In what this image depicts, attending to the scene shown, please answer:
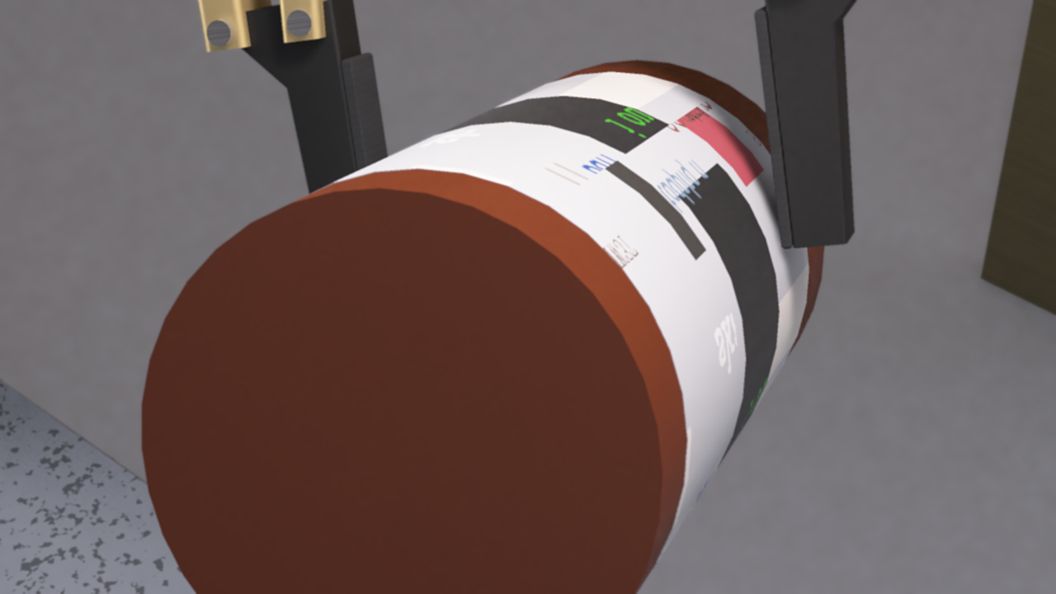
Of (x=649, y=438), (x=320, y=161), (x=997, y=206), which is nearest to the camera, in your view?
(x=649, y=438)

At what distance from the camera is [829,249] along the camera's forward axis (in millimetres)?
2170

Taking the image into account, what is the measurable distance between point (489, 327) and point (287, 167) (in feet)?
6.672

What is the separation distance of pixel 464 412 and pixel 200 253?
1.925 meters

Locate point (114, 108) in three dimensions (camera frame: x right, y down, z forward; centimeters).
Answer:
(-46.2, -21.1, 235.3)

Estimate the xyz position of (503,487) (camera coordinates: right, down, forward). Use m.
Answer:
(-0.003, 0.024, 0.263)

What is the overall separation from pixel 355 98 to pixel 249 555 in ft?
0.358

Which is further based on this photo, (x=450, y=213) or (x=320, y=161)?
(x=320, y=161)

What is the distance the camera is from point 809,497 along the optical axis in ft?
6.231

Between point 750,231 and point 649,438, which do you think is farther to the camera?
point 750,231

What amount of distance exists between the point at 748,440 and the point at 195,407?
170.4 cm

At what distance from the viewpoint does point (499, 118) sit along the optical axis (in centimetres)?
32.0

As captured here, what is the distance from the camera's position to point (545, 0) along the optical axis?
99.50 inches

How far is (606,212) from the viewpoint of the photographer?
28.1 cm

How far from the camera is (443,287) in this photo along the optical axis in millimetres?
260

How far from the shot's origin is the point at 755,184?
349 mm

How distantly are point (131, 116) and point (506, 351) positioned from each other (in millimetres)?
2137

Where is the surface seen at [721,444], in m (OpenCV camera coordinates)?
(0.028, 0.021, 0.302)

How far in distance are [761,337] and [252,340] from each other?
0.298 feet

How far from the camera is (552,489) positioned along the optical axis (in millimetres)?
262

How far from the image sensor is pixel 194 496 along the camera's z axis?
27.6 cm

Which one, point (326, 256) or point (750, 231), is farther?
point (750, 231)

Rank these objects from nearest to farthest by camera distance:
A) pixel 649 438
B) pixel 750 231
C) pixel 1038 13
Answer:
pixel 649 438 → pixel 750 231 → pixel 1038 13
